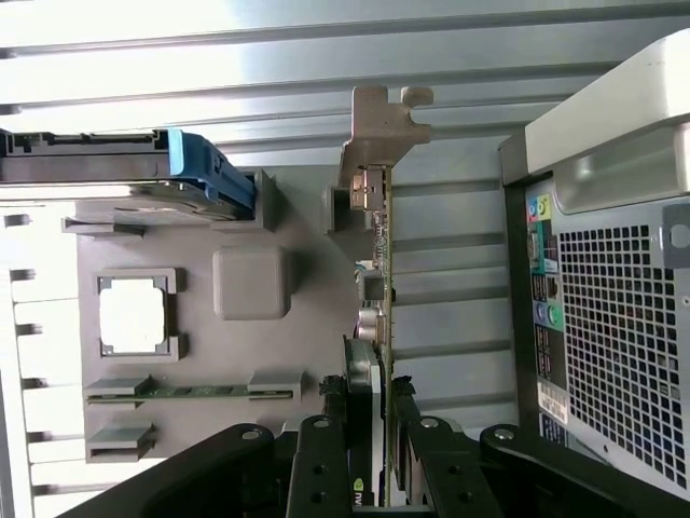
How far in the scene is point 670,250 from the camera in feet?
0.52

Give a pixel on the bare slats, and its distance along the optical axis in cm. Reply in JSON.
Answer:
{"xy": [322, 66], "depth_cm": 30.8}

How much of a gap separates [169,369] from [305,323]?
103 millimetres

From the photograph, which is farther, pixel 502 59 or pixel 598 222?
pixel 502 59

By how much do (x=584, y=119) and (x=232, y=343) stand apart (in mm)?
254

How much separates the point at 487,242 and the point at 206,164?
0.22 metres

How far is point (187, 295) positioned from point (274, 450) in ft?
0.73

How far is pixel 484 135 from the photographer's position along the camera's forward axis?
310mm

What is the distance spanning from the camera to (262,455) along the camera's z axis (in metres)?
0.10

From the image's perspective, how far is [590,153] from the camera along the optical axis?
201mm

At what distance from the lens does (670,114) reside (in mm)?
150

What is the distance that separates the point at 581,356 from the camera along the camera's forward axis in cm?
24.4

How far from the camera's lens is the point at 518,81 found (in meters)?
0.31

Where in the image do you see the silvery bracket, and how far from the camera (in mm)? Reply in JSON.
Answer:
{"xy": [384, 128], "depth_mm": 127}

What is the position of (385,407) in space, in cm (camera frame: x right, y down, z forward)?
(1.4, 4.7, 14.0)

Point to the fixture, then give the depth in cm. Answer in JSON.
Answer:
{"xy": [215, 356], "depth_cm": 30.5}

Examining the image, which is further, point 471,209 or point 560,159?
point 471,209

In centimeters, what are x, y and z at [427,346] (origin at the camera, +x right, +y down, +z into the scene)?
(6.2, 6.1, 31.3)

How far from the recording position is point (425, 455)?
0.09 m

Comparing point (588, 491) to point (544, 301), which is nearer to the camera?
point (588, 491)
